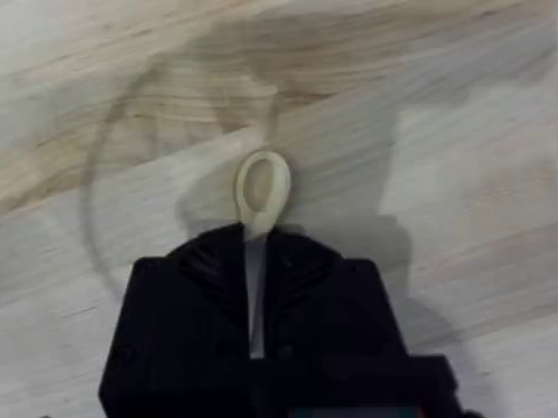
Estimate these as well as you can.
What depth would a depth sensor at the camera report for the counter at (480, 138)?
Looks like 0.203 m.
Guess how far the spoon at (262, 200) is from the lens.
Maybe 0.208 m.
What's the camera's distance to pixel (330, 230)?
Somewhere near 0.210 m.
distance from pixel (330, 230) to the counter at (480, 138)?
0.081 m or so.
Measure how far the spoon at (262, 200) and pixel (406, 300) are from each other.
About 0.088 m.
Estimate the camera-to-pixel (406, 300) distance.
Its depth is about 0.217 m.
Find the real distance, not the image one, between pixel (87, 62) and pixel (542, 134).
I get 0.213 m.
